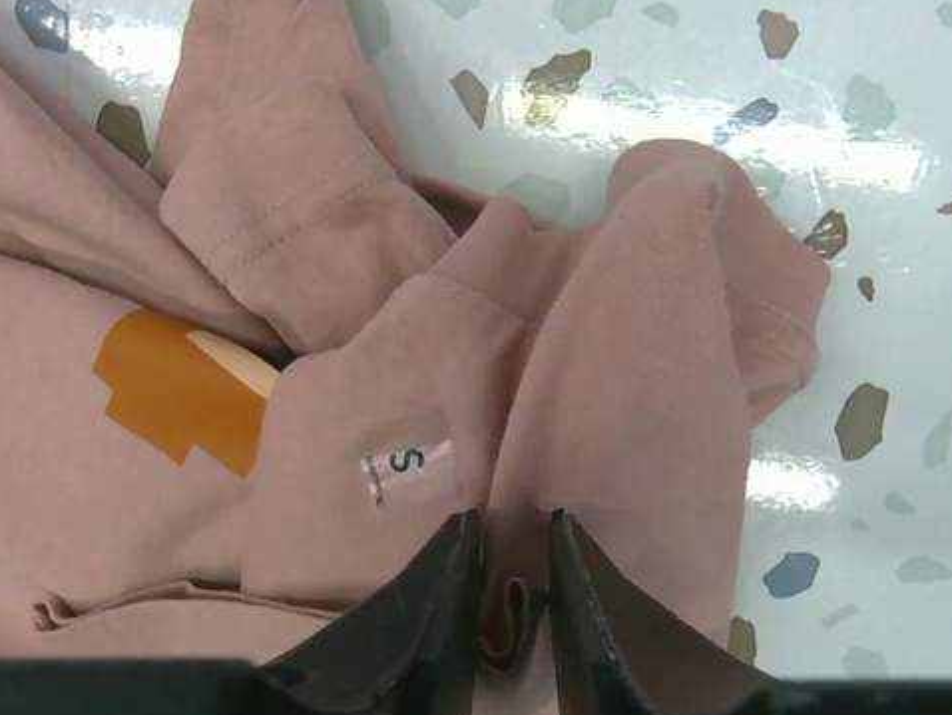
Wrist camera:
How far away from the fingertips is the pink cloth at (108, 471)? -> 0.098 m
